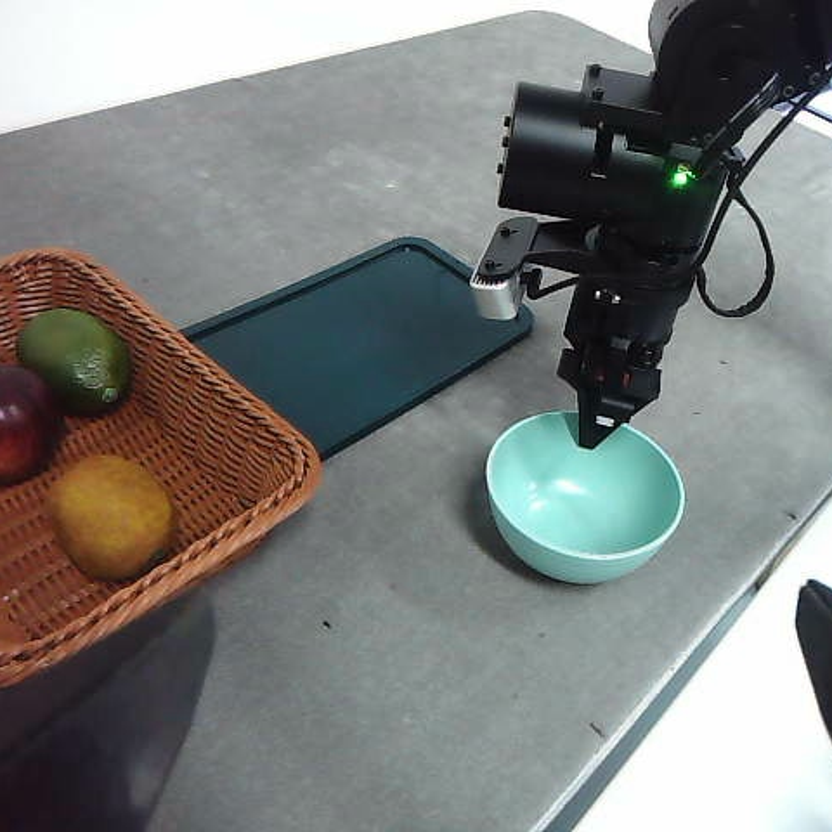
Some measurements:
- Which half, bottom or top, does the wicker basket at (203, 435) occupy after the frame is given a three-quarter turn clockwise?
= bottom
- Suppose I mirror this picture across its vertical axis. Would the wicker basket at (203, 435) then appear on the right or left?
= right
